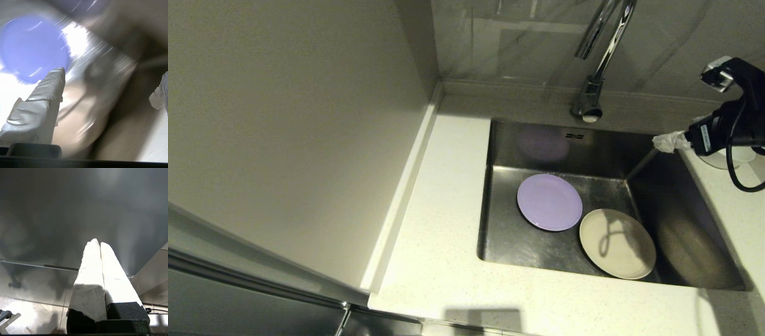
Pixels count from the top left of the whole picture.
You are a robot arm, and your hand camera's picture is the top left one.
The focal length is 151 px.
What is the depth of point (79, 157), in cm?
43.9
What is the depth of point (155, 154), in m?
0.29
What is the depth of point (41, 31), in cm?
42.0
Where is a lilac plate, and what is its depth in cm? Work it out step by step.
Pixel: (33, 48)
Edge pixels: (2, 62), (61, 33)
Apparent span = √((61 − 2)² + (62 − 33)²) = 66 px
Actual span ≈ 17.9 cm
Distance = focal length × actual span / apparent span = 151 × 17.9 / 66 = 41.0 cm
